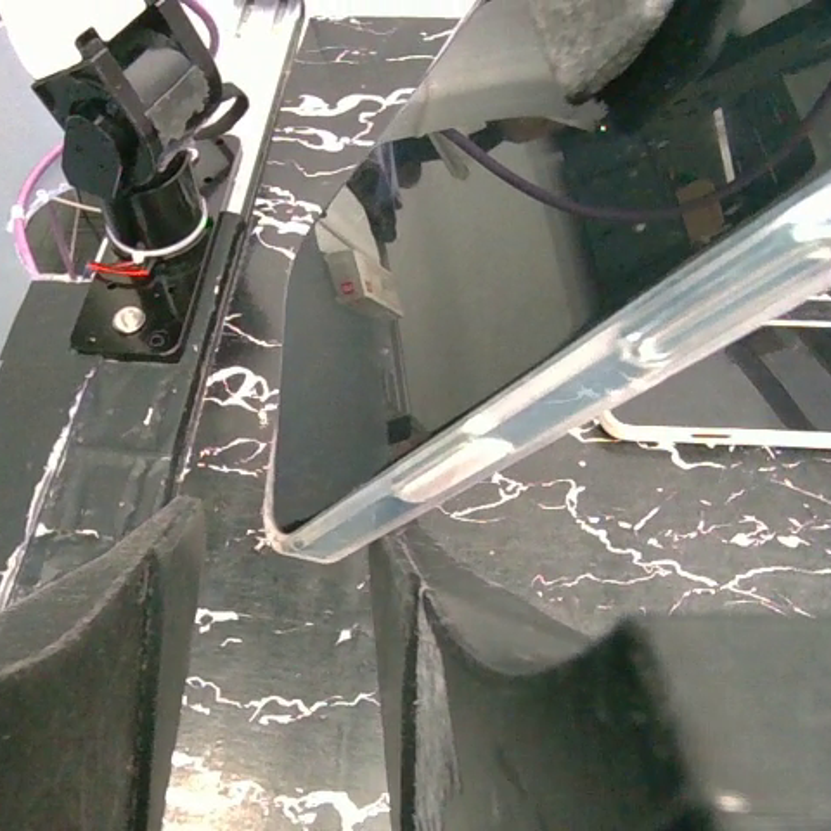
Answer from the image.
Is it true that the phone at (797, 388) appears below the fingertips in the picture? no
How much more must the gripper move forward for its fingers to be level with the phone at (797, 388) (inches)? 7.1
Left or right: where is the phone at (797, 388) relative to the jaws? right
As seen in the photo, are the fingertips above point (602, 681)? yes
